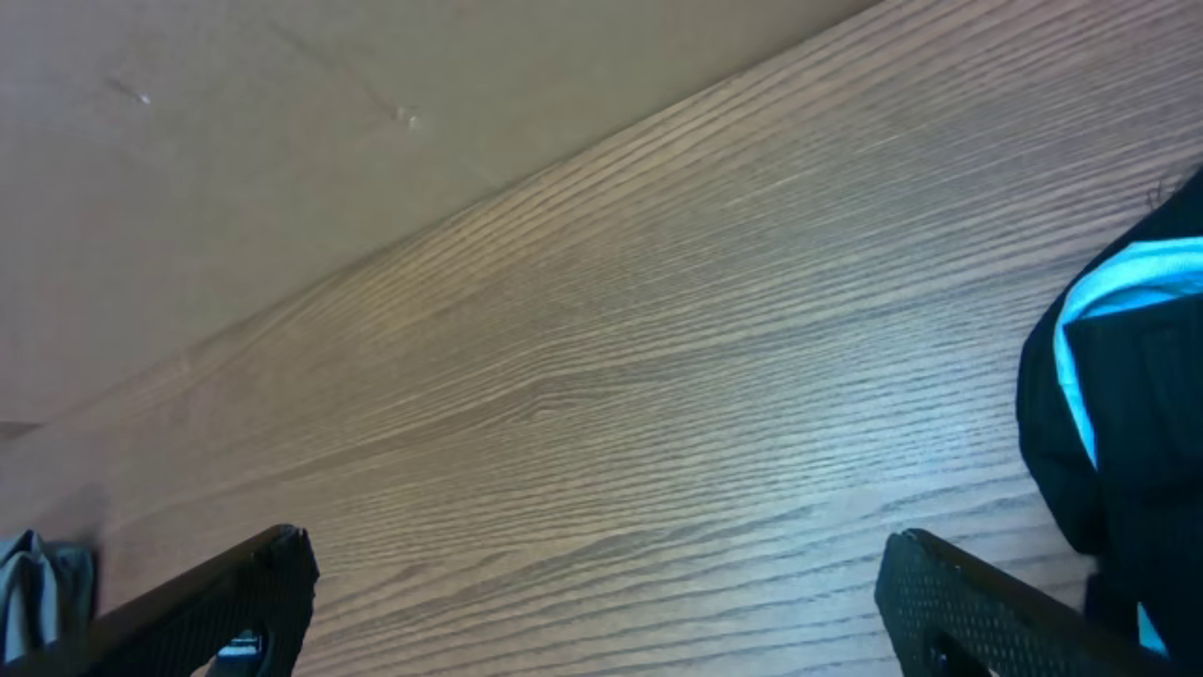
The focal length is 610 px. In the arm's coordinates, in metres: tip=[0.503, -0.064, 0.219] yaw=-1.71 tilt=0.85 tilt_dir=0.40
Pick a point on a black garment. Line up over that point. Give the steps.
Black garment: pixel (1128, 433)
Spot straight below the gripper: (842, 526)
Error right in the picture ≈ 0.106 m
Error up in the picture ≈ 0.034 m
Picture right, in the arm's axes = (cos(yaw), sin(yaw)) = (cos(-1.71), sin(-1.71)) = (-0.139, -0.990)
Picture up, in the arm's axes = (-sin(yaw), cos(yaw)) = (0.990, -0.139)
Move = error right × picture right + error up × picture up = 0.106 × (-0.139, -0.990) + 0.034 × (0.990, -0.139) = (0.019, -0.110) m
Goal = tip + move = (0.503, -0.064) + (0.019, -0.110) = (0.522, -0.174) m
Distance to move = √(0.019² + (-0.110)²) = 0.112 m
Lined up before moving (within 0.02 m)? 0.112 ≥ 0.02, so no
